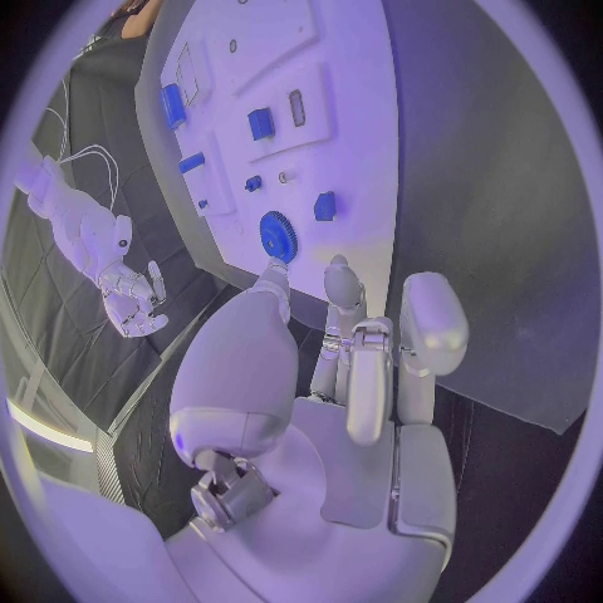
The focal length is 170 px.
| the point at <241, 225> depth value | 27 cm |
| the point at <226, 142> distance from viewpoint | 17 cm |
| which farther the point at <408, 266> vs the point at <297, 233> | The point at <297, 233> |
| spatial distance the point at <344, 173> to the point at <408, 266> | 9 cm |
| farther one between the point at <313, 158> and the point at <369, 141> | The point at <313, 158> |
| the point at <344, 173> camera distance | 13 cm |
